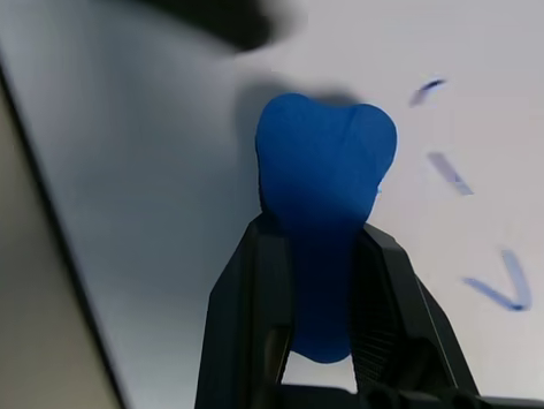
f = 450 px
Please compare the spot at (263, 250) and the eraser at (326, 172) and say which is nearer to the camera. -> The spot at (263, 250)
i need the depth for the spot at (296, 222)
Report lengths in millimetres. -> 125 mm
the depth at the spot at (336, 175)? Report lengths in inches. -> 4.9 in
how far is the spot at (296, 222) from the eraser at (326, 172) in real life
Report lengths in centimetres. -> 1.6 cm
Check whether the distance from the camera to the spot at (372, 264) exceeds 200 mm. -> No
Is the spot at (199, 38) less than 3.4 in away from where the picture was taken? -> No
